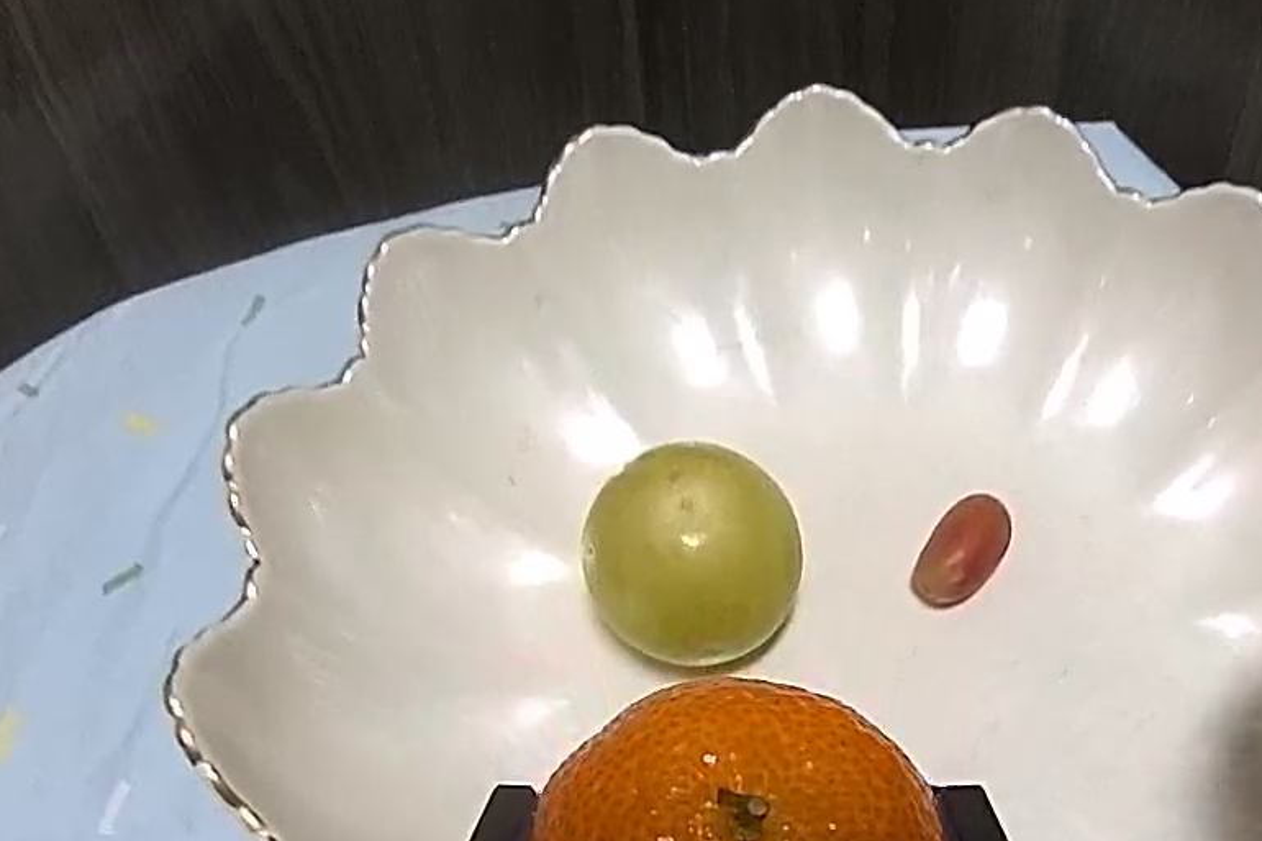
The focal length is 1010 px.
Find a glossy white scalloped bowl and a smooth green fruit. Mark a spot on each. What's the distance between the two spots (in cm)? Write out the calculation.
Glossy white scalloped bowl: pixel (1207, 730), depth ≈ 21.4 cm
Smooth green fruit: pixel (687, 538), depth ≈ 20.2 cm
Difference across the image ≈ 12.7 cm
Depth difference = 21.4 − 20.2 = 1.2 cm
Straight-line distance = √(difference across the image² + depth difference²) = √(12.7² + 1.2²) = 12.8 cm
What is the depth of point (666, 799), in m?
0.092
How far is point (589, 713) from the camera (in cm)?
22.4
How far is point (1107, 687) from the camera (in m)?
0.223
